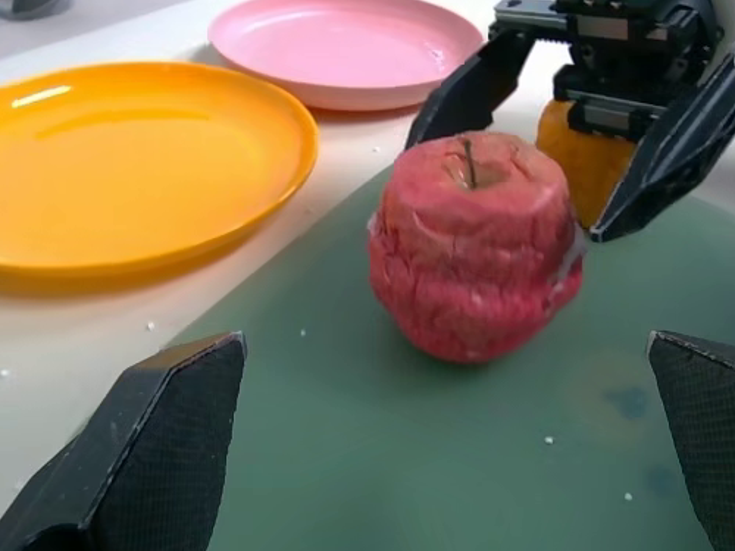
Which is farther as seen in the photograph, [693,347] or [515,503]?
[515,503]

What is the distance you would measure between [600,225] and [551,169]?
28 millimetres

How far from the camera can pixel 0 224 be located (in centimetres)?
26.5

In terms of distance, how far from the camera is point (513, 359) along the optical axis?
211 mm

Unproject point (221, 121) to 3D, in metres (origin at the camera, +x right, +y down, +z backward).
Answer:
(-0.085, -0.090, -0.347)

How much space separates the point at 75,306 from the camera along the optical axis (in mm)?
235

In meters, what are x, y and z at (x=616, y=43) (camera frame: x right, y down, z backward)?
(0.086, -0.080, -0.199)

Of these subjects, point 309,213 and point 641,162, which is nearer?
point 641,162

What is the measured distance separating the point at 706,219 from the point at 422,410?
0.19 m

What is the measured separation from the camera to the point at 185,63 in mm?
362

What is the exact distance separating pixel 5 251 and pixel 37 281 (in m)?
0.02

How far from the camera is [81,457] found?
63 millimetres

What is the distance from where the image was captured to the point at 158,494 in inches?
2.65

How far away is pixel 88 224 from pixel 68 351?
7.6cm

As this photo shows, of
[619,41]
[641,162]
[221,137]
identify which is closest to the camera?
[641,162]

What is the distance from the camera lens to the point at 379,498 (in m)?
0.17

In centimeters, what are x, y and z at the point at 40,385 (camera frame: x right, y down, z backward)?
(-11.4, 3.9, -20.4)

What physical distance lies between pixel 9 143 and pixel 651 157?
1.033ft

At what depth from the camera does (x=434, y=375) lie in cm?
20.5

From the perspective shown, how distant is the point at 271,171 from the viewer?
1.001 feet

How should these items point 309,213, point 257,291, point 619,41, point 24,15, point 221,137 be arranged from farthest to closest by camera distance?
point 24,15
point 221,137
point 309,213
point 257,291
point 619,41

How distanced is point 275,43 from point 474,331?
0.33m
